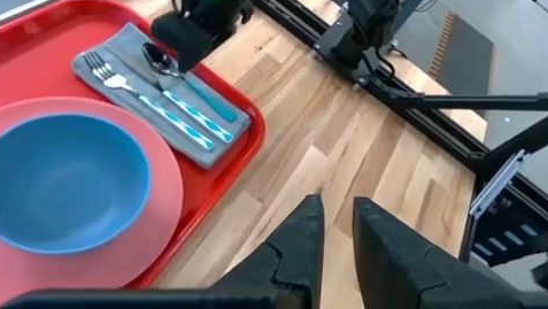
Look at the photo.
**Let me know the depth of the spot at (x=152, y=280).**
About 0.421m.

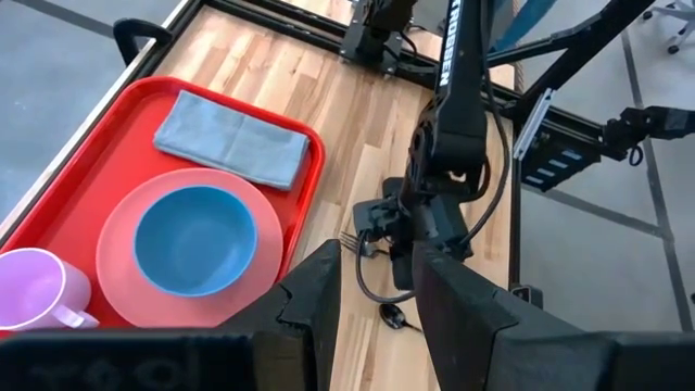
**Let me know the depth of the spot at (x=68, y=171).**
About 0.503m.

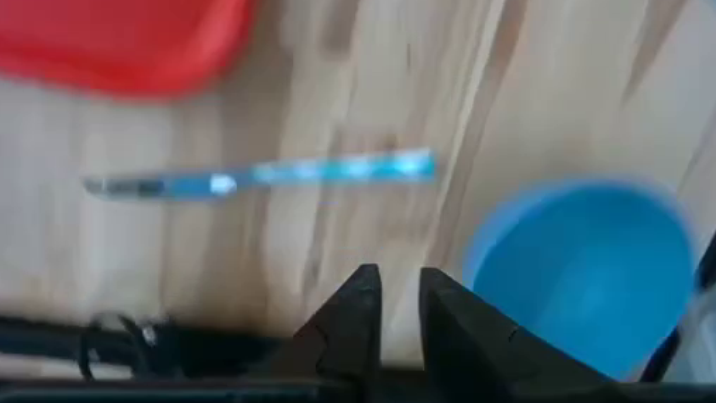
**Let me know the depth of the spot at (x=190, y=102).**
About 0.287m.

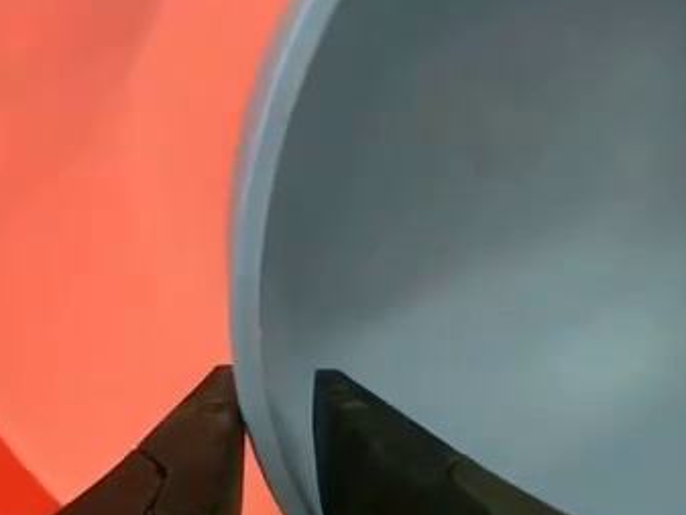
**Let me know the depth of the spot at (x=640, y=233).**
About 0.146m.

